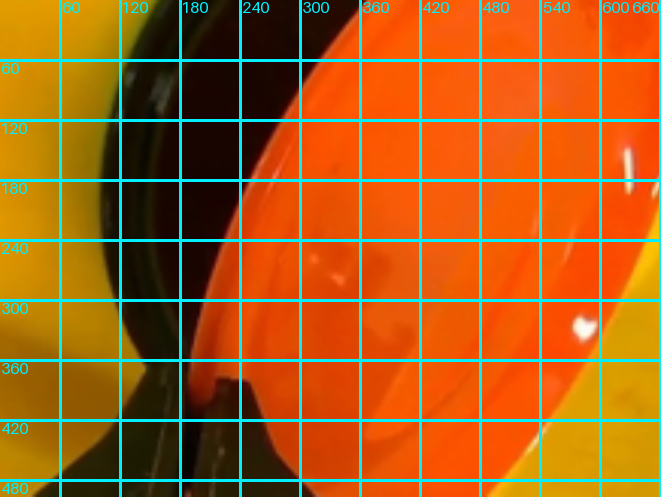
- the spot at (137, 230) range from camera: 204 mm
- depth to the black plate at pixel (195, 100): 202 mm
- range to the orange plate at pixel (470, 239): 204 mm
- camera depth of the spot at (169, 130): 201 mm
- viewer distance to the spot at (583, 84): 209 mm
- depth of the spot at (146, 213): 203 mm
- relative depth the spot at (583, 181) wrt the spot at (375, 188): 50 mm
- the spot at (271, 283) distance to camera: 158 mm
